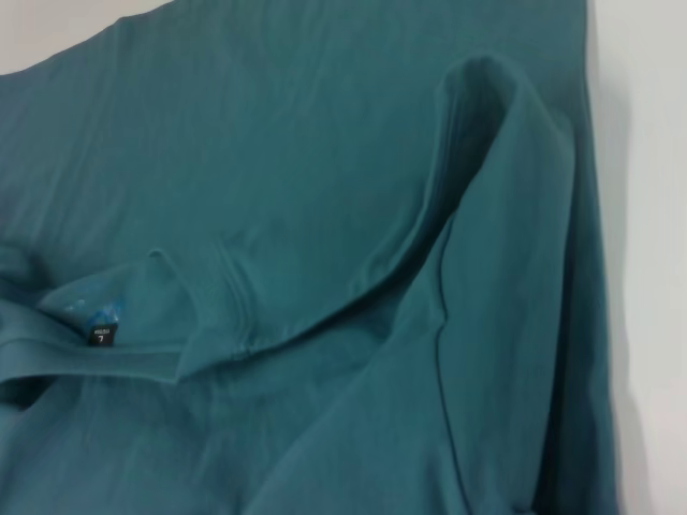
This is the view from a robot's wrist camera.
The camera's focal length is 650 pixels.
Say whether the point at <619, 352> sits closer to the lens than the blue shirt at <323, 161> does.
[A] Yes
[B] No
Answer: A
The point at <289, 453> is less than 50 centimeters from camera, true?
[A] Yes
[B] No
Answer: A
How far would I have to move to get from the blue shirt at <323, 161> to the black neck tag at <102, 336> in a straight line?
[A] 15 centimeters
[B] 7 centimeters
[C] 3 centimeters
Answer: A
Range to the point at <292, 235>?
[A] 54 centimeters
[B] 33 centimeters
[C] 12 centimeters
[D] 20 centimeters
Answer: B
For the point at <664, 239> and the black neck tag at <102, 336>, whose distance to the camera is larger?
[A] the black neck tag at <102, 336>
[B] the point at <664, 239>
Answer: A
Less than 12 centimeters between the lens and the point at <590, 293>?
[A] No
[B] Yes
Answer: A
